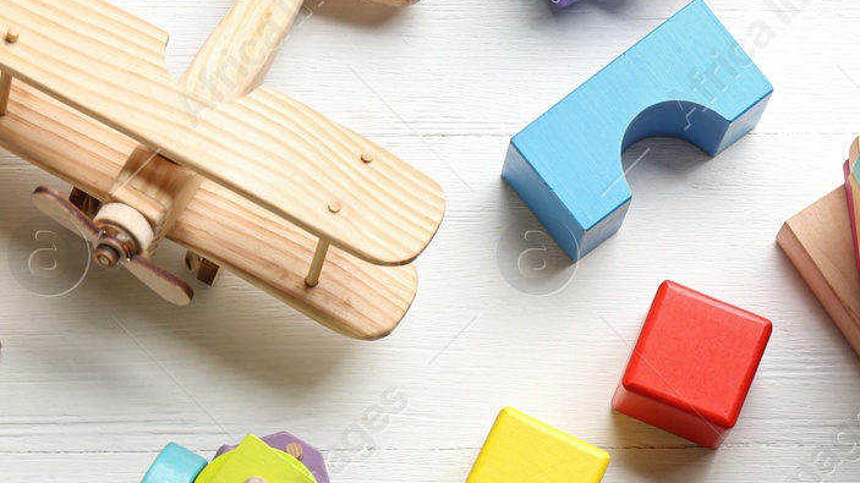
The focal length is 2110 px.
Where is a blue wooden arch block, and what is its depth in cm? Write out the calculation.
Position in the image: (626, 113)
Edges: (527, 204), (737, 43)
Span in pixels = √((737 - 527)² + (204 - 43)²) = 265 px
Physical span ≈ 7.4 cm
Depth = focal length · physical span / span in pixels = 2110 · 7.4 / 265 = 58.9 cm
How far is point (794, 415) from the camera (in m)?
0.599
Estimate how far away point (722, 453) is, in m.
0.596
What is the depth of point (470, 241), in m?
0.603
